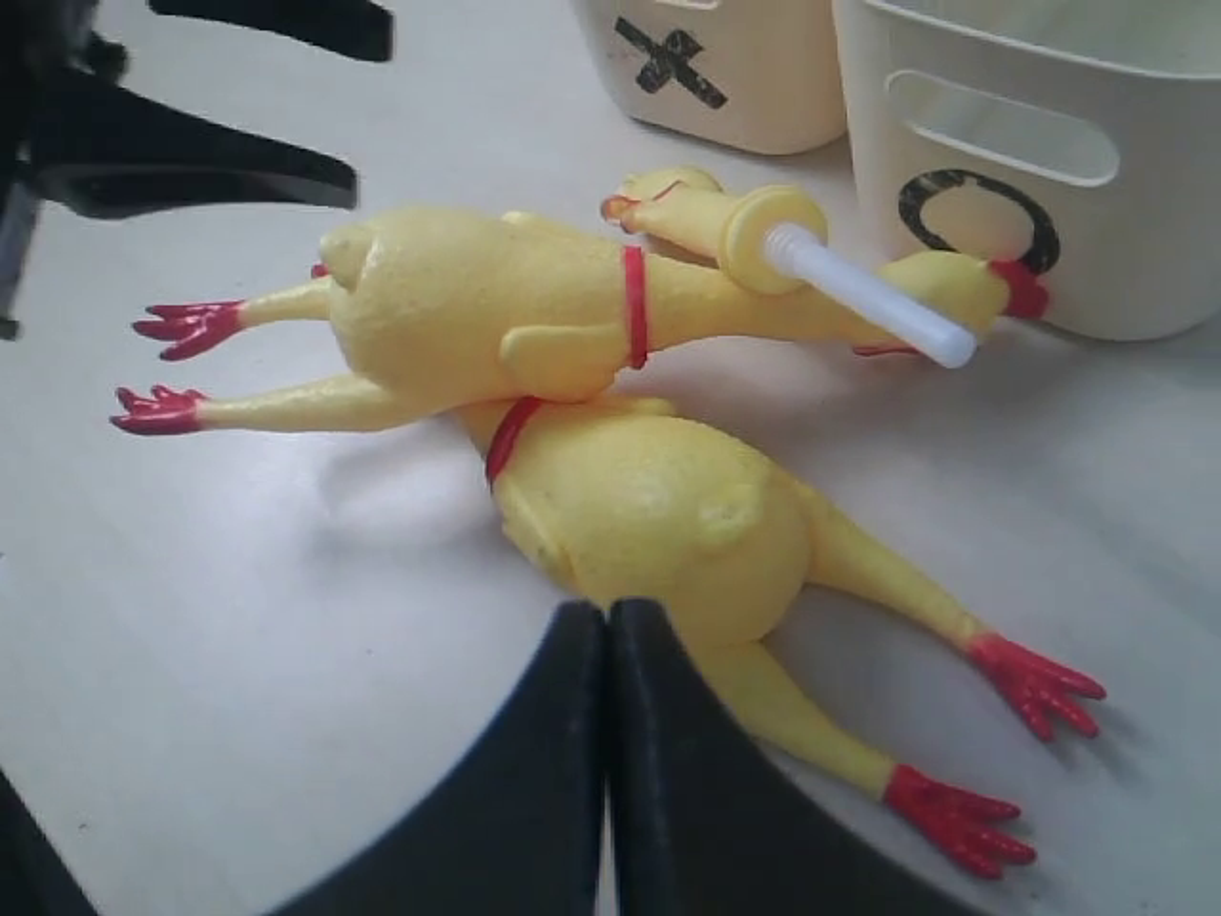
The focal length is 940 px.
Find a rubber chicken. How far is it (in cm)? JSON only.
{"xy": [451, 306], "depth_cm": 33.7}
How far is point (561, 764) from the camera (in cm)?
7.9
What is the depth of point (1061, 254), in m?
0.34
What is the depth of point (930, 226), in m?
0.38
